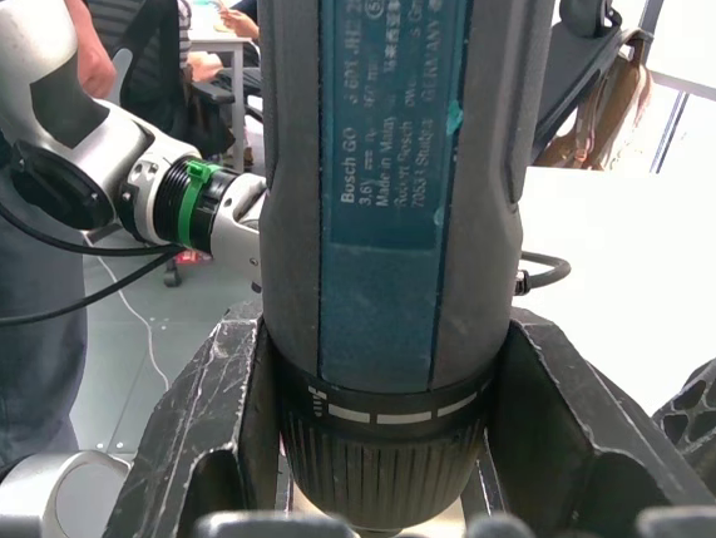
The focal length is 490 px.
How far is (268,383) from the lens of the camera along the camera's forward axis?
7.2 cm

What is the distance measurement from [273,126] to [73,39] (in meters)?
0.263

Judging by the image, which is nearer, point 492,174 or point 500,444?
point 492,174

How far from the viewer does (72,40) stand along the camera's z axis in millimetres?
254

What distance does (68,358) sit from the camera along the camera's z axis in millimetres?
769

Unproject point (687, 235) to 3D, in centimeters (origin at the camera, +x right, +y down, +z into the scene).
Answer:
(32.0, -3.3, 48.0)

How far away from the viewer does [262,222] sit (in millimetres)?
68

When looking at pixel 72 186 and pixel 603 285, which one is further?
pixel 603 285

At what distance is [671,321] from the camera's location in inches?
13.66

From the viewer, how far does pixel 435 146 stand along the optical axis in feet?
0.190

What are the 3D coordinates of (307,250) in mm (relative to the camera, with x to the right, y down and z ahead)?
(-6, -2, 63)

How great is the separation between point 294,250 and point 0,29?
0.827 ft

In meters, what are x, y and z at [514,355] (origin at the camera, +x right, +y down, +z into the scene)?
(0.023, 0.013, 0.074)

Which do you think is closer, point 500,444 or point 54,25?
point 500,444

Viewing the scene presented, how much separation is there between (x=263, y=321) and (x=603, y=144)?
1315 millimetres

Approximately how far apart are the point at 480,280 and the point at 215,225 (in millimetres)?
231

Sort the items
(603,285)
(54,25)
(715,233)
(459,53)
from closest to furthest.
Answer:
(459,53)
(54,25)
(603,285)
(715,233)

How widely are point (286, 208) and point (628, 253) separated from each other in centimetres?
44.8

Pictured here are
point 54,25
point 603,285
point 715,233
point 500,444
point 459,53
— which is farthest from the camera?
point 715,233

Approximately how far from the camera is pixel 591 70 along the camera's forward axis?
1.102 m

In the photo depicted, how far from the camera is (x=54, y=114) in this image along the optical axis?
257mm

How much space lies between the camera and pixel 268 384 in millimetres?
72

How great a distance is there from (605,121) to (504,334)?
4.286 feet
